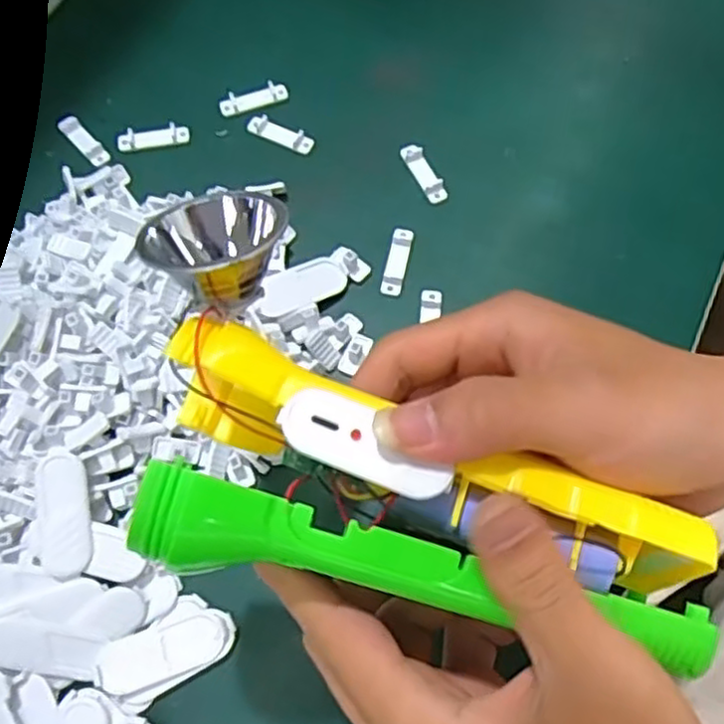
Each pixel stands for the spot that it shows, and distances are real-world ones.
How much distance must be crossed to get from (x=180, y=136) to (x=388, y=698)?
302 millimetres

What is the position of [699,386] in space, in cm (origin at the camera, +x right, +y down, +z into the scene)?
(9.8, 0.7, 20.7)

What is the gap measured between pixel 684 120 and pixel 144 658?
14.69 inches

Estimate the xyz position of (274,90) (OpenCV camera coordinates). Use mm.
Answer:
(-47, -147, 389)

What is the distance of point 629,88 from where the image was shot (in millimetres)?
400

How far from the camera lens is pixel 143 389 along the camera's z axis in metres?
0.312

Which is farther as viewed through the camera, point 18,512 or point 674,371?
point 18,512

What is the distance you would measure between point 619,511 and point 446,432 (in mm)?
55

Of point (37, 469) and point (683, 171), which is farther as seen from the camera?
point (683, 171)

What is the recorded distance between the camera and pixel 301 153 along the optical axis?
0.378 meters

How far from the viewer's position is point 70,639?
0.276 meters

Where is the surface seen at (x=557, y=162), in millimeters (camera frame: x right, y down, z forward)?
(103, -105, 378)

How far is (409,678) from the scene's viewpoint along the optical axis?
18.7 centimetres

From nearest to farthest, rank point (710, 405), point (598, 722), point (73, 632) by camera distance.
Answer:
point (598, 722)
point (710, 405)
point (73, 632)

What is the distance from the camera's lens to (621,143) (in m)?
0.382

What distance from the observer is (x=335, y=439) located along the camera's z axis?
195mm

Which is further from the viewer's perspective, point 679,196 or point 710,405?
point 679,196

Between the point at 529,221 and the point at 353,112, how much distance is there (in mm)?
115

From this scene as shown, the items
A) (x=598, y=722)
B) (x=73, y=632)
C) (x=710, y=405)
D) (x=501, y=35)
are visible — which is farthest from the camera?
(x=501, y=35)

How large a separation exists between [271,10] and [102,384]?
24.8cm

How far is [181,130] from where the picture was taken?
1.251 feet

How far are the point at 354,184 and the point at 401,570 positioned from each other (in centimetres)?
23.6

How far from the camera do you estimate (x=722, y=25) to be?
0.414 m
